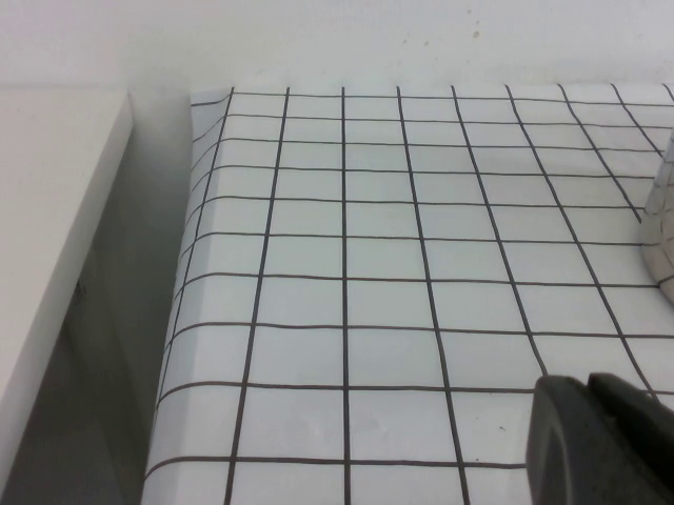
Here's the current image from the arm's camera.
Operator: Please verify whether the lens is less than 20 cm from the spot at pixel [466, 235]. Write 1 for yes and 0 for no.
Robot: 0
Operator: Find the depth of the spot at pixel [152, 94].
Robot: ~54.9 cm
Operator: From where this photo was taken, how far away is the spot at pixel [115, 204]?
Robot: ~61.3 cm
